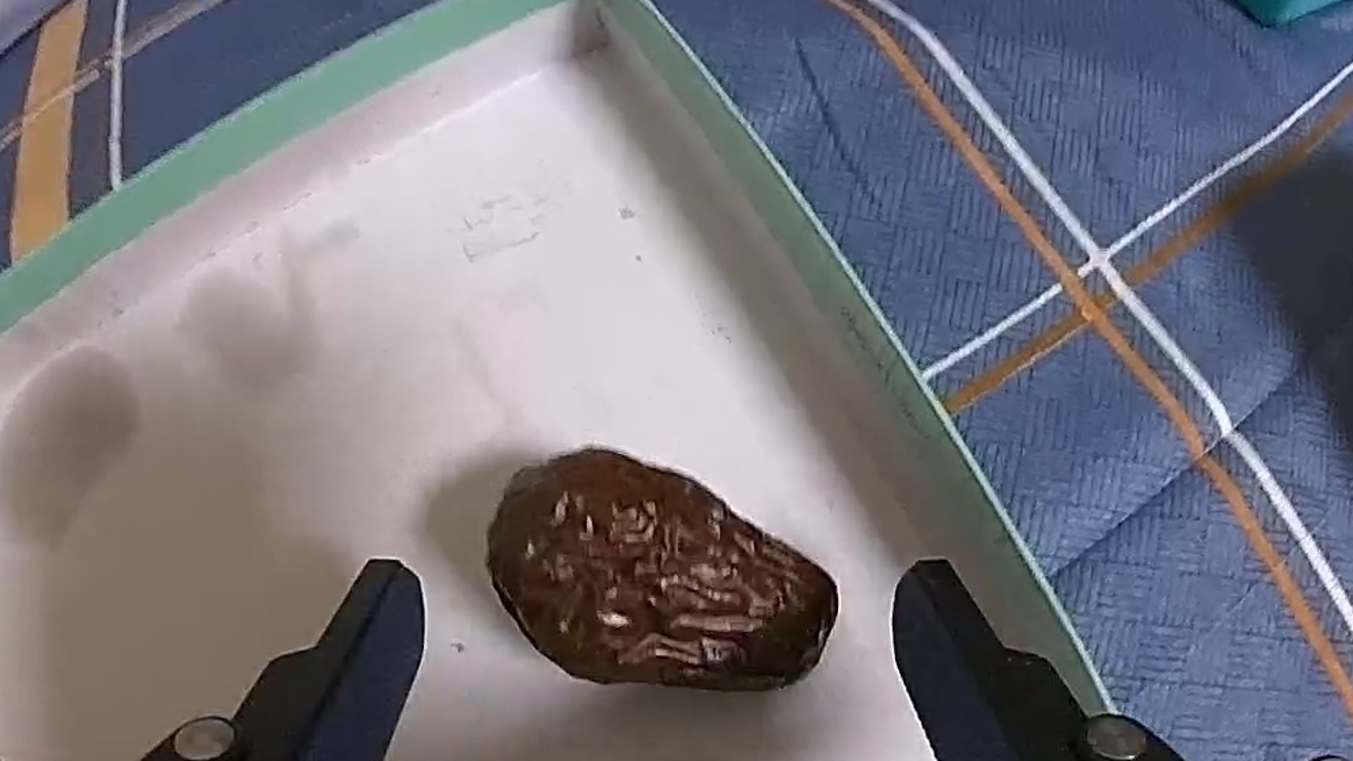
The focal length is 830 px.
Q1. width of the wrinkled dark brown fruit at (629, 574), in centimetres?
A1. around 3.3 cm

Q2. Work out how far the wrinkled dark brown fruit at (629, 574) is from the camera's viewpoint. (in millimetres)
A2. around 118 mm

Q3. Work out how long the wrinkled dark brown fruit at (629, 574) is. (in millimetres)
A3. around 55 mm

